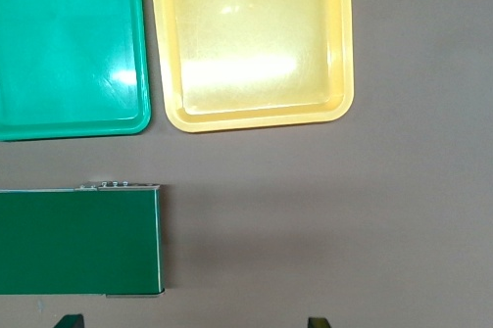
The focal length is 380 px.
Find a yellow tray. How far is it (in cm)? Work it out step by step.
Position in the image: (256, 45)
Edge pixels: (158, 42), (351, 37)
Span in the image = sqrt((351 - 158)^2 + (42 - 37)^2) = 193 px
Actual span ≈ 26.6 cm
Depth = focal length * actual span / span in the image = 380 * 26.6 / 193 = 52.4 cm
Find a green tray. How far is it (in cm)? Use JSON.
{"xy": [53, 23], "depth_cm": 54.0}
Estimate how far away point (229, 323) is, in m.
0.61
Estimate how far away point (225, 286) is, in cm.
60.4
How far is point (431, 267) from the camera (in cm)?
59.4
